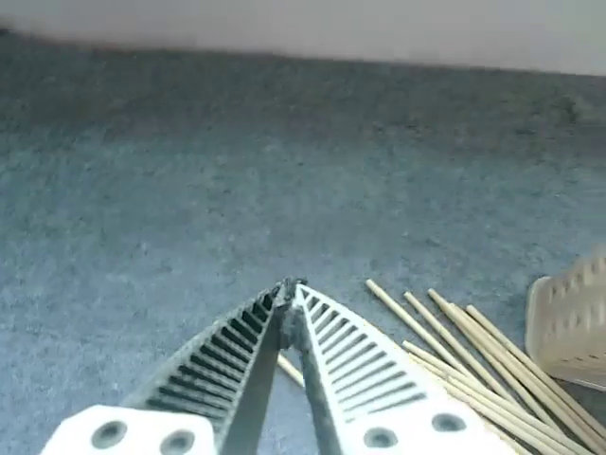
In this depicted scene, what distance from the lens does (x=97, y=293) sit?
0.34 meters

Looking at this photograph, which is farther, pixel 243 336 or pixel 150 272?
pixel 150 272

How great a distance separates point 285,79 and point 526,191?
9.64 inches

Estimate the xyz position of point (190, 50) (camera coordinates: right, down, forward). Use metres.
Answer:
(-0.117, -0.183, 0.448)

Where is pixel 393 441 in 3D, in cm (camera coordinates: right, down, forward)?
(1.5, 3.6, 7.2)

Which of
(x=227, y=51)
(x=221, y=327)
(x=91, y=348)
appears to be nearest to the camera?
(x=221, y=327)

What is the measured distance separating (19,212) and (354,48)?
0.34 m

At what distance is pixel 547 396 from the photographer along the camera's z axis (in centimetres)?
28.9

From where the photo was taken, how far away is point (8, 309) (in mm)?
338

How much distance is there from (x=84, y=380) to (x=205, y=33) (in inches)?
13.23

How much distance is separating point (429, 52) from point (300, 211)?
0.674ft

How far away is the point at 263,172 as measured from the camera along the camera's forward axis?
14.98 inches

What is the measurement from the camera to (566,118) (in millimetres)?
387

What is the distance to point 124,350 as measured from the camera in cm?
32.0

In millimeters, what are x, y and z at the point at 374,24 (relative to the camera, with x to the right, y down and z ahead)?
(66, -186, 396)

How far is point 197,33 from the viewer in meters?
0.44

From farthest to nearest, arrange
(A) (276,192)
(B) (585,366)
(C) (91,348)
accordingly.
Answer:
(A) (276,192) → (C) (91,348) → (B) (585,366)

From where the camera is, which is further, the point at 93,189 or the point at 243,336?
the point at 93,189

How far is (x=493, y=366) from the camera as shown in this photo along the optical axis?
30.1cm

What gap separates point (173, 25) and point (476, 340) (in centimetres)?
40.0

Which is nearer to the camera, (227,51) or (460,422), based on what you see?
(460,422)

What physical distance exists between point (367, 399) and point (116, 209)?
340 mm

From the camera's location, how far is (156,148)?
1.303 ft
